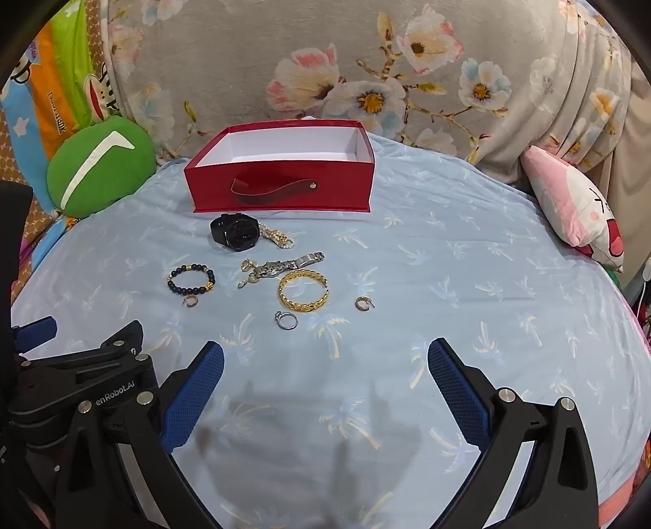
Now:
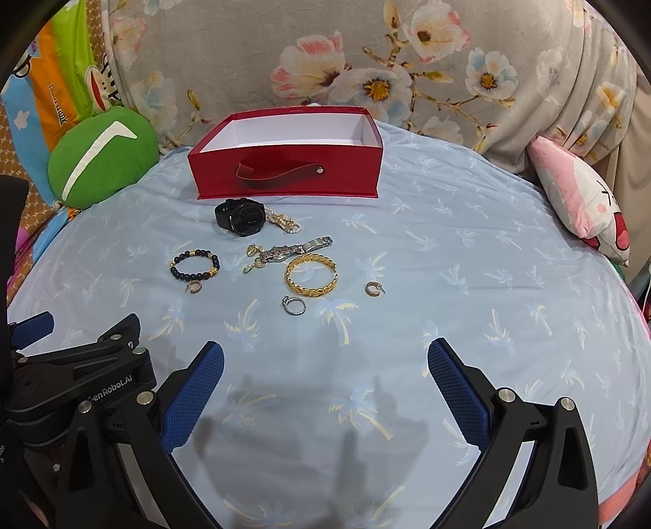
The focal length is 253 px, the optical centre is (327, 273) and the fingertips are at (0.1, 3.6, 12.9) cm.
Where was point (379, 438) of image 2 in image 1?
[368, 448]
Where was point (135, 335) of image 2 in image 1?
[138, 342]
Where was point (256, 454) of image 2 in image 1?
[252, 461]
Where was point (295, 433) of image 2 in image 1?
[288, 442]
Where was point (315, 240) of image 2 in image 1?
[307, 255]
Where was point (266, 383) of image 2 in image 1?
[260, 394]
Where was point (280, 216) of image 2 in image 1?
[273, 232]
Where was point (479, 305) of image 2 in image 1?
[468, 317]
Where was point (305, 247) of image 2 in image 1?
[298, 263]
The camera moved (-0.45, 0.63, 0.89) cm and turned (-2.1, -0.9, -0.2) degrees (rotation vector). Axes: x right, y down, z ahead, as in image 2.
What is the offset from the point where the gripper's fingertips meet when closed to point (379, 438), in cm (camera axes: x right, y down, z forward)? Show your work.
In image 1: (368, 448)
Lens distortion: too large to triangulate
Estimated depth ≈ 15.7 cm
Right of the camera ≈ 3.9 cm
Down from the camera ≈ 12.4 cm
From the fingertips = (right, down, depth) - fingertips = (3.9, 12.4, 15.7) - (0.1, 3.6, 12.9) = (3.8, 8.8, 2.8) cm
Would closing now pinch that exact spot? no
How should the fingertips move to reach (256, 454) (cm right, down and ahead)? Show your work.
In image 1: (252, 461)
Lens distortion: too large to triangulate
Estimated depth ≈ 14.5 cm
Right of the camera ≈ -5.1 cm
Down from the camera ≈ 13.2 cm
From the fingertips = (right, down, depth) - fingertips = (-5.1, 13.2, 14.5) - (0.1, 3.6, 12.9) = (-5.2, 9.6, 1.6) cm
Would closing now pinch that exact spot? no
